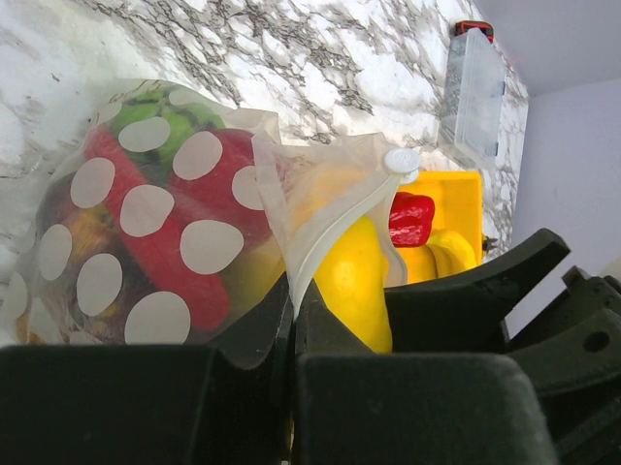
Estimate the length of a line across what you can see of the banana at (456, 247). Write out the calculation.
Actual size: about 6.0 cm
Opposite edges: (434, 256), (469, 243)
Apparent size = sqrt((469 - 434)^2 + (256 - 243)^2) = 37 px
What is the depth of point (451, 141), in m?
0.606
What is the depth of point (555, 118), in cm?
89.6
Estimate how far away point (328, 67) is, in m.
0.440
